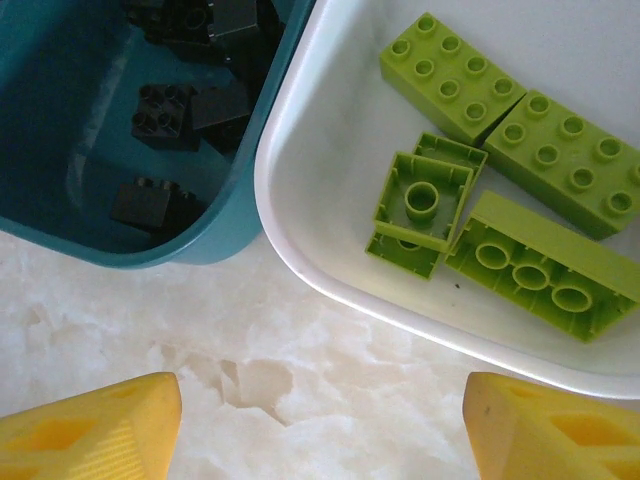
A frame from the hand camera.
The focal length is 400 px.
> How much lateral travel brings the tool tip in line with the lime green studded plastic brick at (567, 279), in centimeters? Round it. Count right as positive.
+9
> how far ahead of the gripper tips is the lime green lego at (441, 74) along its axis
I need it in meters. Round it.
0.13
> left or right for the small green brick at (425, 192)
right
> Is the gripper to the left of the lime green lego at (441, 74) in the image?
Yep
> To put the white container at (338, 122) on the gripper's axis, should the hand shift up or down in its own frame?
up
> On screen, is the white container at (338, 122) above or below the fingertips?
Above
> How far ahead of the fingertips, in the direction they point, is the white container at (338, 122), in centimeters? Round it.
13
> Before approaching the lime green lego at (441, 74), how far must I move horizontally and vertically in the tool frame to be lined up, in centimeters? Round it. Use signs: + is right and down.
+6, -6
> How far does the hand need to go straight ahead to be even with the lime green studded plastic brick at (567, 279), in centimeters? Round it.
6
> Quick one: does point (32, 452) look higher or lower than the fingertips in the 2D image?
Lower
